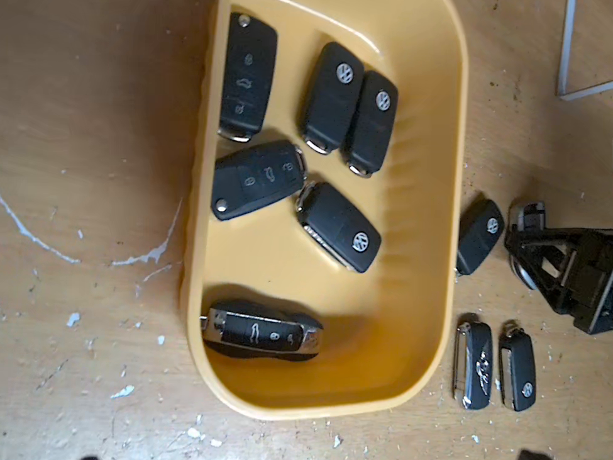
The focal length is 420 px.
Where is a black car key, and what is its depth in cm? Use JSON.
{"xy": [334, 221], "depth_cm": 28.2}
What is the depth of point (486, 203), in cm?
37.3
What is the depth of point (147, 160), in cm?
24.2
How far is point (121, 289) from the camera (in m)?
0.234
